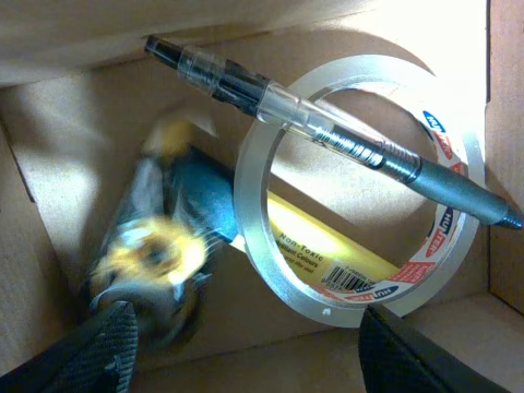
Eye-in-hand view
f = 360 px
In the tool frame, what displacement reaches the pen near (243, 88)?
Measured from the fingertips in gripper coordinates, the pen near (243, 88) lies 1 mm right, 56 mm up and 28 mm forward.
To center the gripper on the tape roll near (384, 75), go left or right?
Confirmed: right.
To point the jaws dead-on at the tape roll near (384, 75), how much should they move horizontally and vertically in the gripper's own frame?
The gripper should go 47 mm right and 57 mm up.
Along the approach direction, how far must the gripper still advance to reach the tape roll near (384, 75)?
Looks like 53 mm.
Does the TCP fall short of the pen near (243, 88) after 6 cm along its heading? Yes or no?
no
